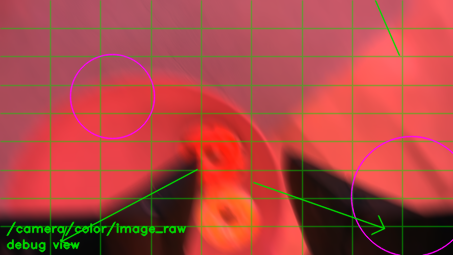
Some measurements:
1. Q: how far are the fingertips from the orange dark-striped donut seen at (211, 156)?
around 7.3 cm
